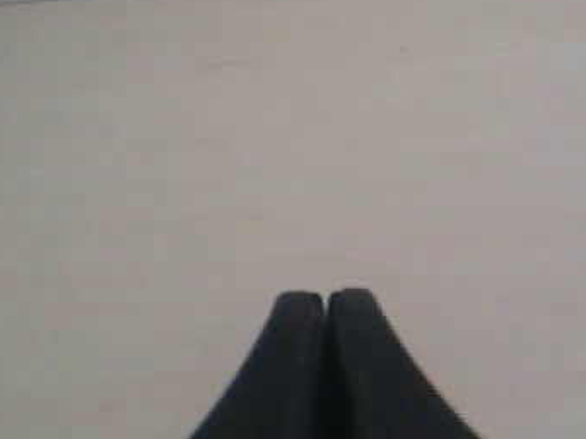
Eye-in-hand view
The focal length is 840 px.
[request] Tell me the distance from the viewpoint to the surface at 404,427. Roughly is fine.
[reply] about 8 centimeters
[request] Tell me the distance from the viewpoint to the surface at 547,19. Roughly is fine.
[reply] about 58 centimeters
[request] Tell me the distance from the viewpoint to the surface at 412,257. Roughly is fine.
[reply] about 40 centimeters
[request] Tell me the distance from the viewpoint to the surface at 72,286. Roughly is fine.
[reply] about 41 centimeters
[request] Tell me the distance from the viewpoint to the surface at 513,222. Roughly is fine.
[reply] about 41 centimeters
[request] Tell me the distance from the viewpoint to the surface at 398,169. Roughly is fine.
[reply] about 45 centimeters
